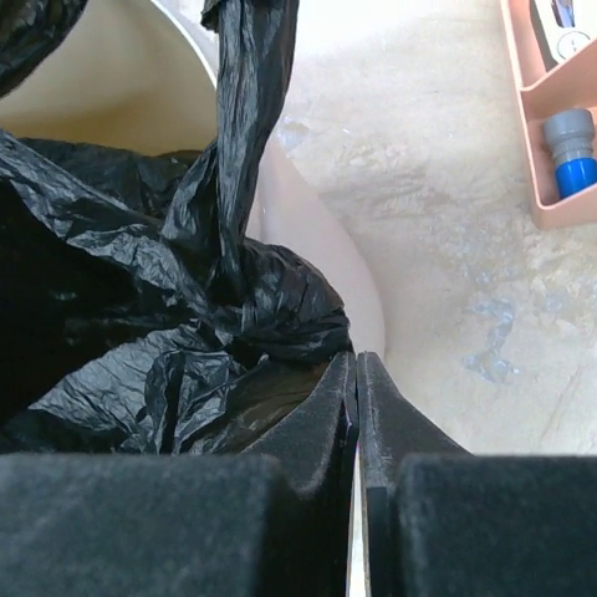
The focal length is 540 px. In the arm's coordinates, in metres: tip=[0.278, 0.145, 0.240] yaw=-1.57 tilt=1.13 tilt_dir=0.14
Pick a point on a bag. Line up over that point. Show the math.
Bag: pixel (144, 355)
Where the gripper would land: (457, 399)
Offset right in the image: about -0.083 m
Offset up in the image: about 0.007 m
Image right, in the arm's axes = (cos(yaw), sin(yaw)) = (cos(-1.57), sin(-1.57)) = (0.001, -1.000)
Image up, in the arm's axes = (-sin(yaw), cos(yaw)) = (1.000, 0.001)
Move = offset right * image right + offset up * image up = -0.083 * (0.001, -1.000) + 0.007 * (1.000, 0.001) = (0.007, 0.083) m
Goal = tip + move = (0.278, 0.145) + (0.007, 0.083) = (0.285, 0.228) m
Distance to move = sqrt(0.007^2 + 0.083^2) = 0.083 m
Lined up before the move (within 0.02 m)? 0.083 >= 0.02, so no
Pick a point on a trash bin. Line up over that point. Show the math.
Trash bin: pixel (120, 92)
Where the gripper would land: (457, 399)
Offset right in the image: about -0.117 m
Offset up in the image: about 0.125 m
Image right, in the arm's axes = (cos(yaw), sin(yaw)) = (cos(-1.57), sin(-1.57)) = (0.001, -1.000)
Image up, in the arm's axes = (-sin(yaw), cos(yaw)) = (1.000, 0.001)
Move = offset right * image right + offset up * image up = -0.117 * (0.001, -1.000) + 0.125 * (1.000, 0.001) = (0.125, 0.117) m
Goal = tip + move = (0.278, 0.145) + (0.125, 0.117) = (0.403, 0.262) m
Distance to move = sqrt(0.125^2 + 0.117^2) = 0.171 m
Lined up before the move (within 0.02 m)? 0.171 >= 0.02, so no
